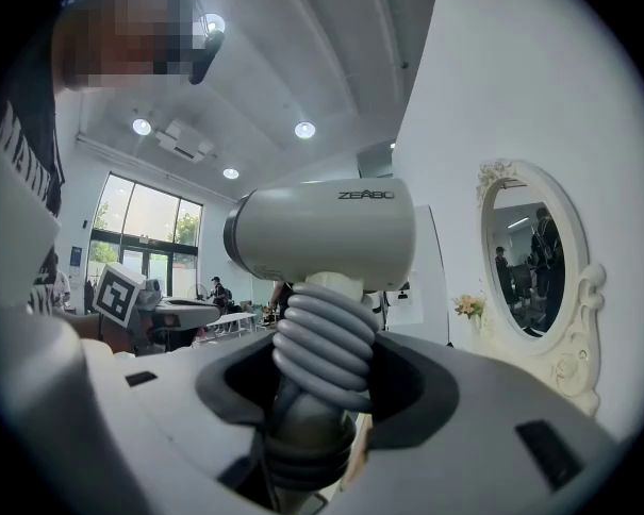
Question: Find the distance between the hair dryer at [326, 233] and the camera. Report lengths in m.
Answer: 0.09 meters

Question: Is it the case that pixel [260, 169] lies farther from the camera than pixel [449, 254]?
Answer: Yes

Question: How far away does pixel [311, 380] sit from the point where this was shot in m?
Answer: 0.07 meters

Question: What distance separates pixel [324, 150] from the camera in m?
Answer: 4.34 meters

Question: How far from the hair dryer at [326, 233] is pixel [449, 254] in m?
Answer: 1.39 meters

Question: How far into the scene is pixel [403, 161], counting from the camera in m?
Answer: 1.90 meters

Question: Between pixel [307, 160] and pixel [336, 172], what's the distance in m?
Answer: 1.06 meters

